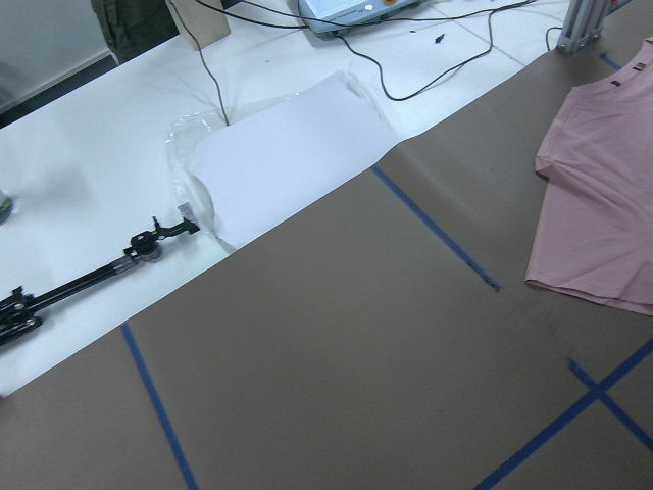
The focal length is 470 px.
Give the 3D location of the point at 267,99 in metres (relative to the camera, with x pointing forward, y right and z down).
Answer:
(0.949, -0.118, -0.296)

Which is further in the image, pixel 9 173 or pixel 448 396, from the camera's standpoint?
pixel 9 173

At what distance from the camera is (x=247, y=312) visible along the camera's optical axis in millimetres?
600

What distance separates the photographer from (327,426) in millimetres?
517

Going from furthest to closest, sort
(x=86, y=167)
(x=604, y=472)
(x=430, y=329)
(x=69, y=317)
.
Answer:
(x=86, y=167), (x=69, y=317), (x=430, y=329), (x=604, y=472)

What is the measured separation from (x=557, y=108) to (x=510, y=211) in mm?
201

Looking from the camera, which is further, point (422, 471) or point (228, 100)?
point (228, 100)

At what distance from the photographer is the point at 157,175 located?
87.8 cm

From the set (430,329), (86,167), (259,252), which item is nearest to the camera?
(430,329)

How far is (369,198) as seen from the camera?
66.2 centimetres

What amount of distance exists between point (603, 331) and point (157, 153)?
2.575 ft

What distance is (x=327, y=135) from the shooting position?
2.821 ft

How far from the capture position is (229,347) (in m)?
0.579

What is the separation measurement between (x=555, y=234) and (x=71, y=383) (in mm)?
628

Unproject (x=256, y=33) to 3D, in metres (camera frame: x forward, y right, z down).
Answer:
(1.068, -0.159, -0.483)

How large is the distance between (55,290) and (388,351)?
0.540 m

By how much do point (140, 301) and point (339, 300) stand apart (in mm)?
345

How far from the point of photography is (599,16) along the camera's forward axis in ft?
2.325

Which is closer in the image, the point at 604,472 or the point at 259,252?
the point at 604,472

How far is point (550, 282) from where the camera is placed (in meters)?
0.561

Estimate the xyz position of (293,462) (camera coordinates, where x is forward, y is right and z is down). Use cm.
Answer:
(50.3, -3.6, 22.8)

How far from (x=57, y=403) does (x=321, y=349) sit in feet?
1.077

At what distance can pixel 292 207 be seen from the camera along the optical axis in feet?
2.594
